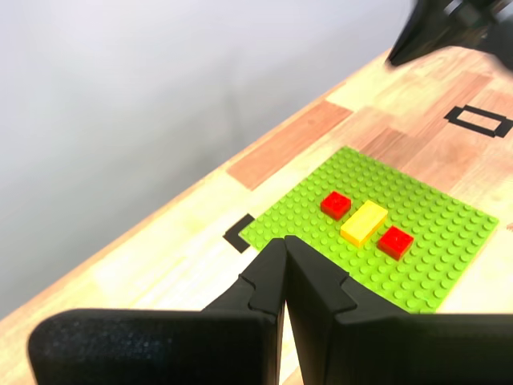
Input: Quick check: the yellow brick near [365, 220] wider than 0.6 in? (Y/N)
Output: Y.
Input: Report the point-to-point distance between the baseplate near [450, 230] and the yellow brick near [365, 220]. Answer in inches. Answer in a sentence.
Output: I'd say 4.4 in.
